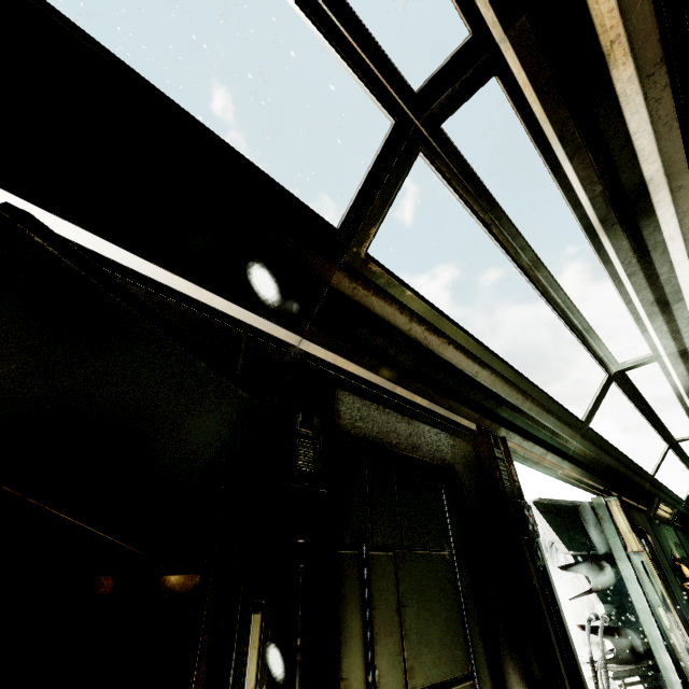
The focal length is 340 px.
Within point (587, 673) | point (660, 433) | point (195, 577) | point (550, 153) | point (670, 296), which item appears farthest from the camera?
point (587, 673)

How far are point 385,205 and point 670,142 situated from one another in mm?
1521

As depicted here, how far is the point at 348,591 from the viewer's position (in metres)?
1.37

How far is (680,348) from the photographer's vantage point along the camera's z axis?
3408 millimetres

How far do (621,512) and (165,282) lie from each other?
582cm

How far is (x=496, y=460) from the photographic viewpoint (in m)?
2.42

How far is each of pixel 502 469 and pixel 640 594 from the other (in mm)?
3723

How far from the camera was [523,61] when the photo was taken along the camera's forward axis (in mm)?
1489

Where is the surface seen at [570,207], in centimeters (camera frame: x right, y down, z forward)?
(136, -83, 208)

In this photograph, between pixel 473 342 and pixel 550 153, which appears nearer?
pixel 550 153

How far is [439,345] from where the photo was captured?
2.21m

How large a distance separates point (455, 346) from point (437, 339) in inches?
7.5

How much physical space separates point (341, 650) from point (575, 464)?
377 cm

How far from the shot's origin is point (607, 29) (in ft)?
4.62

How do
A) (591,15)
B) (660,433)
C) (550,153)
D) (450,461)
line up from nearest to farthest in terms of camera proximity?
1. (591,15)
2. (550,153)
3. (450,461)
4. (660,433)

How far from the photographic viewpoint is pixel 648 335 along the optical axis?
10.5 feet

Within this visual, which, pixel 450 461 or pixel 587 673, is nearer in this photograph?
pixel 450 461

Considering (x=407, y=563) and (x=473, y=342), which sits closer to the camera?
(x=407, y=563)

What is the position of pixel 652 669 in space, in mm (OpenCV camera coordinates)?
(3693, 3887, 4125)

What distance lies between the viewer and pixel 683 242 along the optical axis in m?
2.32

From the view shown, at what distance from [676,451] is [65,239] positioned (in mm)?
8848

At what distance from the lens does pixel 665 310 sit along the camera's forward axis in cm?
292

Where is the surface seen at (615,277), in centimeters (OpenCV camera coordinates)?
(202, -50, 257)
